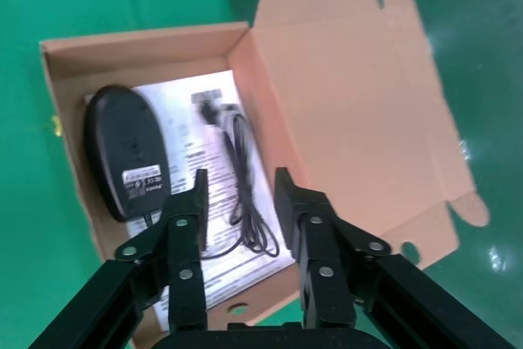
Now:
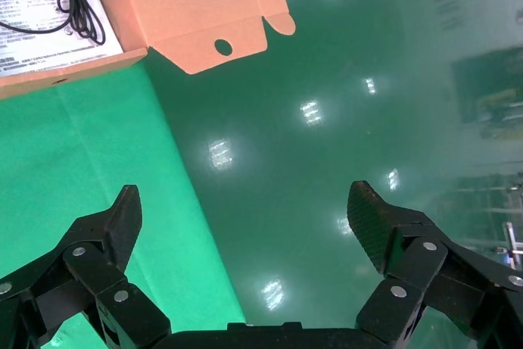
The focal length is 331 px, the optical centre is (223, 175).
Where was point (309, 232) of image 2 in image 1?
out of view
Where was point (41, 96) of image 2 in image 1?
hidden
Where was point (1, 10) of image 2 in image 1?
hidden
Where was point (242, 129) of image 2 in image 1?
hidden
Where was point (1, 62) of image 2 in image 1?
hidden
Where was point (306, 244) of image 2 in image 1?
out of view
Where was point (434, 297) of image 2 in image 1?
on the gripper
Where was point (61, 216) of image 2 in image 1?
out of view
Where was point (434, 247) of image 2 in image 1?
on the gripper
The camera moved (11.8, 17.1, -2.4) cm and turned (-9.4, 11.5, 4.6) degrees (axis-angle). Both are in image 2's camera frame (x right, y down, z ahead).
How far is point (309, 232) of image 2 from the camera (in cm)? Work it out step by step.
Match in image 1: out of view, so can't triangulate
Depth by eye ≈ 55.5 cm
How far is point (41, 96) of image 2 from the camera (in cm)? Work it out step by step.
Match in image 1: hidden, so can't triangulate
Depth by eye ≈ 32.1 cm
